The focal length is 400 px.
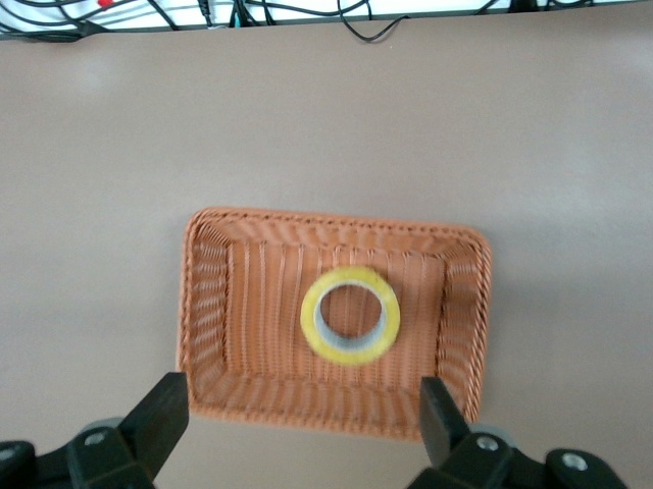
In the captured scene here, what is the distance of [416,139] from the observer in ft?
1.607

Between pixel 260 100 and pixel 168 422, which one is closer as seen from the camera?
pixel 168 422

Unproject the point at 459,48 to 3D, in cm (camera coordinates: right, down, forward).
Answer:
(16.0, -24.8, 48.4)

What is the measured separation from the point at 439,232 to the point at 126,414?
46.9cm

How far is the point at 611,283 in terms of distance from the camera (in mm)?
485

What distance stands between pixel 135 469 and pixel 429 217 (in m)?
0.447

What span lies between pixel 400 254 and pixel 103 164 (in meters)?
0.400

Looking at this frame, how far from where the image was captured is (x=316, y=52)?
493 millimetres

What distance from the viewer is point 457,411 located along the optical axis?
0.405 feet

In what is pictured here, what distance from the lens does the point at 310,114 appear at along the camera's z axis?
49.5 cm

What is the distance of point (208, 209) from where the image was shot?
445 mm

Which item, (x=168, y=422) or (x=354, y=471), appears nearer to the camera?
(x=168, y=422)

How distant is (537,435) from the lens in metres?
0.498

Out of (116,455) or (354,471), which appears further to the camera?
(354,471)

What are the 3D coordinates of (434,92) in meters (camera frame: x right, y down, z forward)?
(0.129, -0.194, 0.487)

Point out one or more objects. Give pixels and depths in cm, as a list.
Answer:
- brown basket (204, 317): 48.1 cm
- single tape (351, 317): 50.5 cm

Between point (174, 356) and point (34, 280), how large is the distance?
0.215 metres

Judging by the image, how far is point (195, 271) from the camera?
0.460 meters
